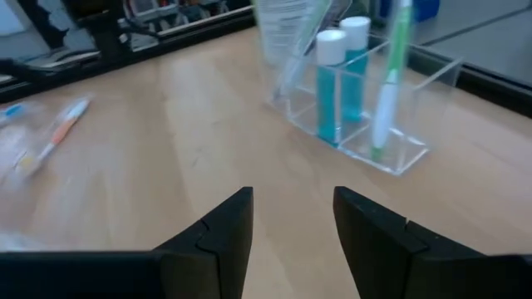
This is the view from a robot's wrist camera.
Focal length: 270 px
fingertip distance (the toothbrush at pixel <383, 120>) (cm): 13.8
horizontal and vertical TCP correction for the blue bottle at pixel <353, 25> (cm; use signs: + is right and up): [5.8, 7.4]
remaining stroke from the gripper tips to the blue bottle at pixel <353, 25> (cm): 13.9
